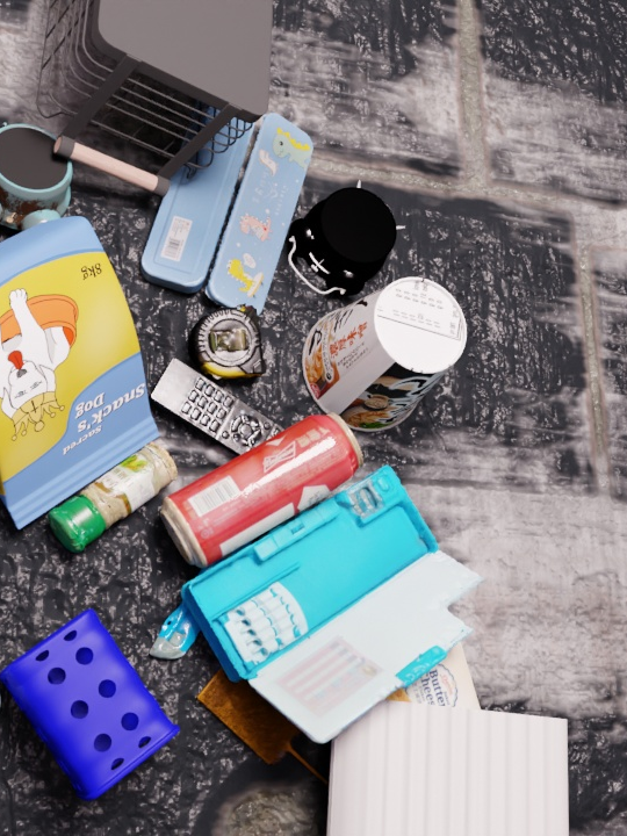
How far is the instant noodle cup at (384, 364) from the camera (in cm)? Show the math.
Opposite edges: (439, 284), (325, 412)
Physical span ≈ 15.3 cm
Span in pixels = √((439 − 325)² + (412 − 284)²) = 171 px
Focal length ≈ 1070 px
Distance = focal length × physical span ÷ span in pixels = 1070 × 15.3 ÷ 171 = 95.7 cm
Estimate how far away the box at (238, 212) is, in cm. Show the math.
Opposite edges: (276, 113), (214, 302)
Physical span ≈ 18.5 cm
Span in pixels = √((276 − 214)² + (302 − 113)²) = 199 px
Distance = focal length × physical span ÷ span in pixels = 1070 × 18.5 ÷ 199 = 99.5 cm
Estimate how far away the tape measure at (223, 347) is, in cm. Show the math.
Opposite edges: (189, 344), (263, 344)
Physical span ≈ 6.6 cm
Span in pixels = 263 − 189 = 74 px
Distance = focal length × physical span ÷ span in pixels = 1070 × 6.6 ÷ 74 = 95.4 cm
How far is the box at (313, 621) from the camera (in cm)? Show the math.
Opposite edges: (228, 674), (433, 534)
Physical span ≈ 20.9 cm
Span in pixels = √((433 − 228)² + (674 − 534)²) = 248 px
Distance = focal length × physical span ÷ span in pixels = 1070 × 20.9 ÷ 248 = 90.2 cm
